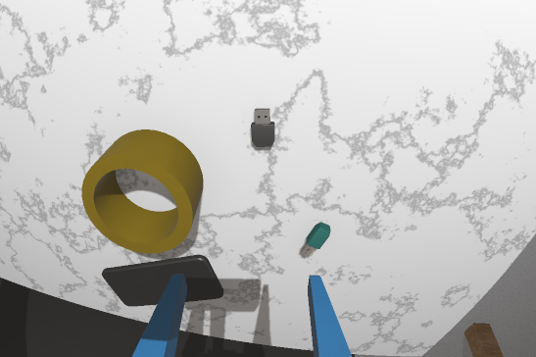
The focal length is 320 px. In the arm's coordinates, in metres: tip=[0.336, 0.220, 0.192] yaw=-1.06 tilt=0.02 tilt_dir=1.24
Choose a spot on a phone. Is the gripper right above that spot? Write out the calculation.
Phone: pixel (156, 277)
Where the gripper would land: (258, 145)
Offset right in the image ~ -0.123 m
Offset up in the image ~ -0.159 m
Image right, in the arm's axes = (cos(yaw), sin(yaw)) = (cos(-1.06), sin(-1.06)) = (0.489, -0.872)
Image up, in the arm's axes = (-sin(yaw), cos(yaw)) = (0.872, 0.489)
Move = offset right * image right + offset up * image up = -0.123 * (0.489, -0.872) + (-0.159) * (0.872, 0.489) = (-0.199, 0.030) m
New position = tip + move = (0.336, 0.220) + (-0.199, 0.030) = (0.137, 0.250) m
Distance to move = sqrt((-0.199)**2 + 0.030**2) = 0.201 m
Lined up (within 0.02 m)? 0.201 >= 0.02, so no
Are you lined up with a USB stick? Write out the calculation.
USB stick: pixel (263, 128)
Where the gripper would land: (258, 145)
Offset right in the image ~ 0.004 m
Offset up in the image ~ 0.019 m
Image right, in the arm's axes = (cos(yaw), sin(yaw)) = (cos(-1.06), sin(-1.06)) = (0.489, -0.872)
Image up, in the arm's axes = (-sin(yaw), cos(yaw)) = (0.872, 0.489)
Move = offset right * image right + offset up * image up = 0.004 * (0.489, -0.872) + 0.019 * (0.872, 0.489) = (0.019, 0.006) m
New position = tip + move = (0.336, 0.220) + (0.019, 0.006) = (0.355, 0.226) m
Distance to move = sqrt(0.019**2 + 0.006**2) = 0.01992 m
Lined up (within 0.02 m)? 0.01992 < 0.02, so yes
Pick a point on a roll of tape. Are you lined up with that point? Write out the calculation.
Roll of tape: pixel (131, 217)
Where the gripper would land: (258, 145)
Offset right in the image ~ -0.123 m
Offset up in the image ~ -0.063 m
Image right, in the arm's axes = (cos(yaw), sin(yaw)) = (cos(-1.06), sin(-1.06)) = (0.489, -0.872)
Image up, in the arm's axes = (-sin(yaw), cos(yaw)) = (0.872, 0.489)
Move = offset right * image right + offset up * image up = -0.123 * (0.489, -0.872) + (-0.063) * (0.872, 0.489) = (-0.115, 0.076) m
New position = tip + move = (0.336, 0.220) + (-0.115, 0.076) = (0.221, 0.296) m
Distance to move = sqrt((-0.115)**2 + 0.076**2) = 0.138 m
Lined up (within 0.02 m)? 0.138 >= 0.02, so no
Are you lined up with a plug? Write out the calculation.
Plug: pixel (316, 238)
Where the gripper would land: (258, 145)
Offset right in the image ~ 0.055 m
Offset up in the image ~ -0.090 m
Image right, in the arm's axes = (cos(yaw), sin(yaw)) = (cos(-1.06), sin(-1.06)) = (0.489, -0.872)
Image up, in the arm's axes = (-sin(yaw), cos(yaw)) = (0.872, 0.489)
Move = offset right * image right + offset up * image up = 0.055 * (0.489, -0.872) + (-0.090) * (0.872, 0.489) = (-0.052, -0.092) m
New position = tip + move = (0.336, 0.220) + (-0.052, -0.092) = (0.284, 0.128) m
Distance to move = sqrt((-0.052)**2 + (-0.092)**2) = 0.106 m
Lined up (within 0.02 m)? 0.106 >= 0.02, so no
